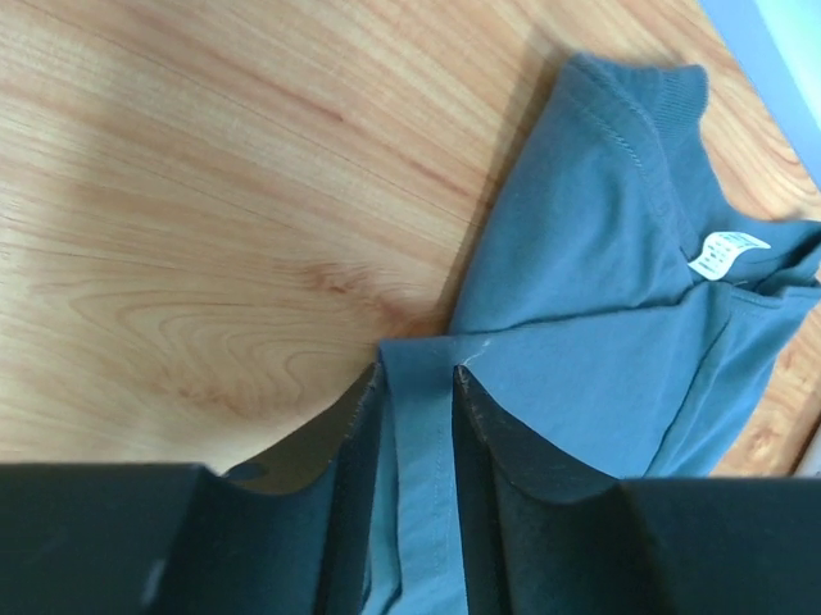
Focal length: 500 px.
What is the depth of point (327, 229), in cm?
12.6
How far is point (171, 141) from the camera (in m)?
0.100
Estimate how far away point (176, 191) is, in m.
0.104
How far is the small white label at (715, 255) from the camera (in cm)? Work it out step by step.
Physical size ≈ 3.0 cm
Endpoints: (693, 270), (748, 235)
Size in pixels = √((748 − 693)² + (270 − 235)²) = 65 px
Distance = focal length × physical size ÷ size in pixels = 500 × 3.0 ÷ 65 = 23.1 cm
